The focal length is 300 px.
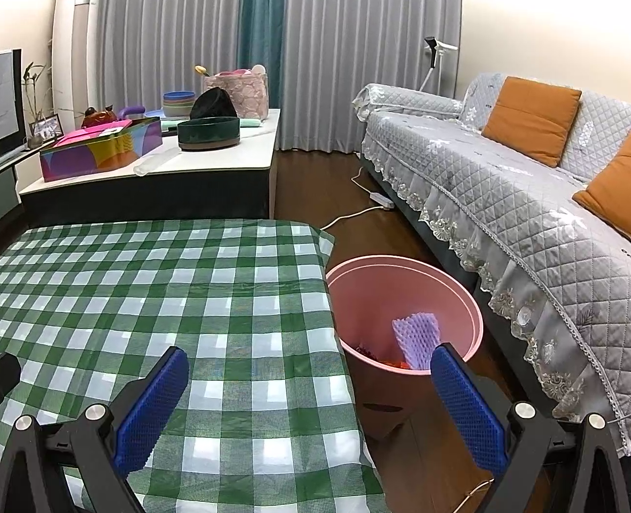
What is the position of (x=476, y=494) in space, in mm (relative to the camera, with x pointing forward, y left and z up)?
(384, -324, -463)

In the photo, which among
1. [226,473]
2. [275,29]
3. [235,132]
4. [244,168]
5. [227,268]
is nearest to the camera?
[226,473]

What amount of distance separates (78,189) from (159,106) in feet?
6.476

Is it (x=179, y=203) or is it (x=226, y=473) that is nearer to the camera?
(x=226, y=473)

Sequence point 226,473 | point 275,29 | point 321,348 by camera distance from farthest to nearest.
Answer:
point 275,29 > point 321,348 > point 226,473

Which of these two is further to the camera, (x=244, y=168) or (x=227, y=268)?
(x=244, y=168)

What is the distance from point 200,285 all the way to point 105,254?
8.35 inches

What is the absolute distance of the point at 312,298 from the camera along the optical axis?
14.17 inches

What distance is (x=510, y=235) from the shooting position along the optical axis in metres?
0.568

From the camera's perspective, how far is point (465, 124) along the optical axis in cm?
162.6

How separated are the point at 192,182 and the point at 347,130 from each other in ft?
6.662

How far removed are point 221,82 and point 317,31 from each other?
4.815 feet

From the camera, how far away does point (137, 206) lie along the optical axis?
48.3 centimetres

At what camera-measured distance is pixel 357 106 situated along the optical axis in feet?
5.817

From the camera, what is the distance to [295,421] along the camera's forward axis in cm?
22.5

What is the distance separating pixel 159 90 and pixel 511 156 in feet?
7.746

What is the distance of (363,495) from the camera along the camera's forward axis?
0.555ft

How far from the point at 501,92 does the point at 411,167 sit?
2.626 feet

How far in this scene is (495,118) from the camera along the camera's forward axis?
3.977 ft

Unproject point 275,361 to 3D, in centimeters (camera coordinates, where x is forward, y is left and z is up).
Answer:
(28.0, 3.9, -10.3)

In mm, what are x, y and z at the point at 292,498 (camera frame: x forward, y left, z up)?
(164, 16, -174)

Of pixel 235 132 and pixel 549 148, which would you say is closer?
pixel 235 132

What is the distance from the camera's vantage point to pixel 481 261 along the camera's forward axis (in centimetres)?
69.4
